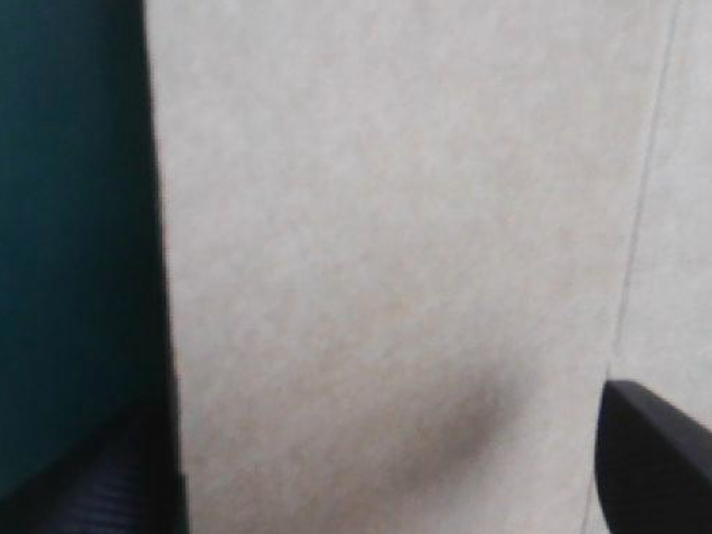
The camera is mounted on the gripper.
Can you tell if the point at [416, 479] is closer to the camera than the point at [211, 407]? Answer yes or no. No.
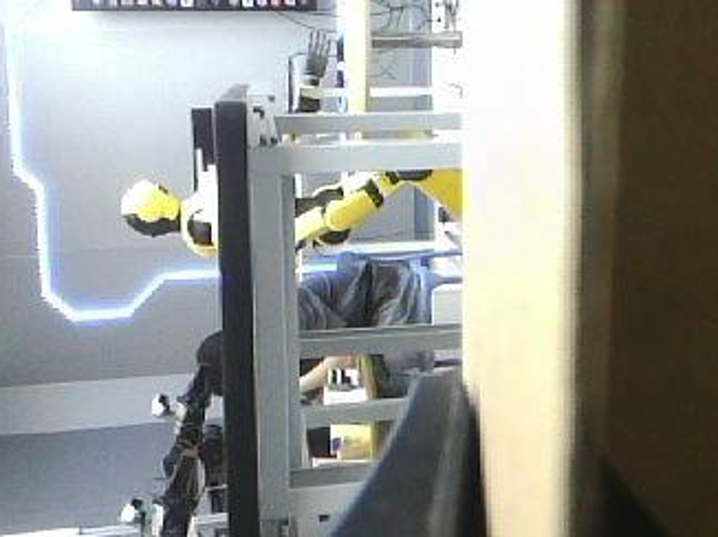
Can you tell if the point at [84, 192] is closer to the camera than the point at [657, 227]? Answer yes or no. No.
